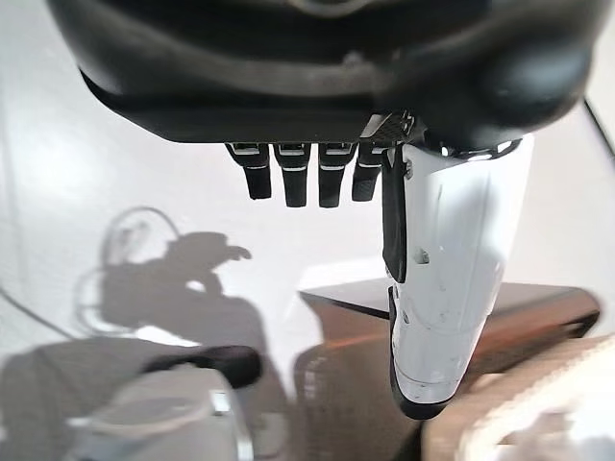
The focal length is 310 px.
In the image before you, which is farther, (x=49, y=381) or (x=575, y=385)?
(x=49, y=381)

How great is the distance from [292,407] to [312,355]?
8.8 centimetres

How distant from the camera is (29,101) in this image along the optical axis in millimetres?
488

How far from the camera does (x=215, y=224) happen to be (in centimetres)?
55.7

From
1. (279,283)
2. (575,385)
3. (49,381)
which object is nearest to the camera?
(575,385)

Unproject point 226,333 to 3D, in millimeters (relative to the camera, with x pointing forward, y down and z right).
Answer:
(519, 178, -146)

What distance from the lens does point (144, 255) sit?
1.628 ft

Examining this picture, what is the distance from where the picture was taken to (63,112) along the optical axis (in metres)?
0.504

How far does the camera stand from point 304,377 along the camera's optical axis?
55.2 centimetres

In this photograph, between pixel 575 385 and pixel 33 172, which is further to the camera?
pixel 33 172

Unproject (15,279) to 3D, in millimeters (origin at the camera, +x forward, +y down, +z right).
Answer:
(429, 74, -408)

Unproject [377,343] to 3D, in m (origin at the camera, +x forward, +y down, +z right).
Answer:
(0.622, 0.233, 0.124)

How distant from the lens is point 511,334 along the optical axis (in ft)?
1.170

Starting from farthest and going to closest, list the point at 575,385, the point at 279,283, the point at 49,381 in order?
the point at 279,283, the point at 49,381, the point at 575,385

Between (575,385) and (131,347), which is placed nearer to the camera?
(575,385)

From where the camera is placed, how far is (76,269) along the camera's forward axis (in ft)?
1.501

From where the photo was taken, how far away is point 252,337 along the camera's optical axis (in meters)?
0.535

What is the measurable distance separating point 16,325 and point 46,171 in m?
0.222

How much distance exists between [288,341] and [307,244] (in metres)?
0.184

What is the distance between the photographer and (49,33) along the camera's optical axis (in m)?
0.529

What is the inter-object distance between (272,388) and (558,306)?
43.8cm

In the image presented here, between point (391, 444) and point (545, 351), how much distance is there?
1.176 ft

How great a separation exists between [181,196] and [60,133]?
0.653 feet
